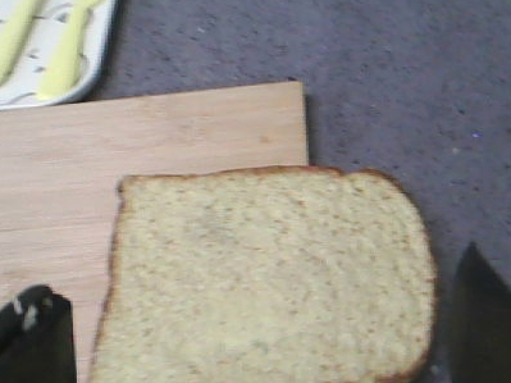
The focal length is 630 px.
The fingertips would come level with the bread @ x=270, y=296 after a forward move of 0.132 m.
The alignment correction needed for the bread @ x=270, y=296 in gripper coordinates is 0.008 m right and 0.080 m down.
